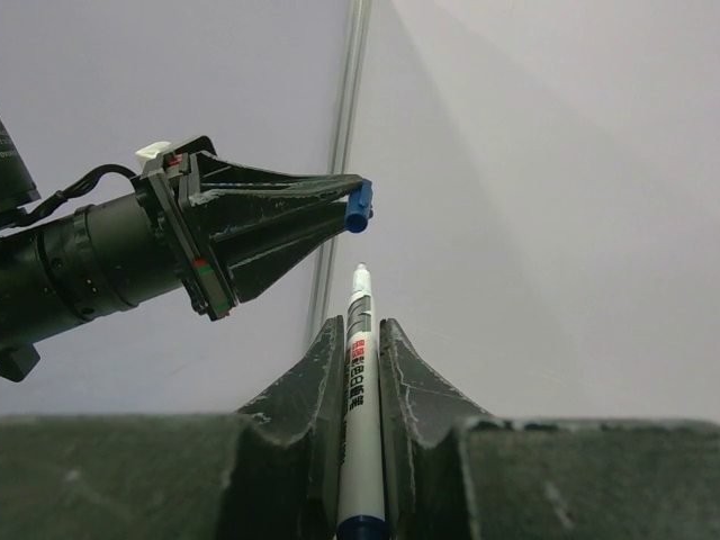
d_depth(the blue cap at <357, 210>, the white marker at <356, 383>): 11.2 cm.
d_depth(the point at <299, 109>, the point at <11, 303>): 64.1 cm.
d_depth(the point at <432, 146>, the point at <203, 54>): 15.8 cm.
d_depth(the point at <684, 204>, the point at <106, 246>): 40.8 cm.
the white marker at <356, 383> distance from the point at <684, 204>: 70.1 cm.
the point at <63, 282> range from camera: 24.1 cm.
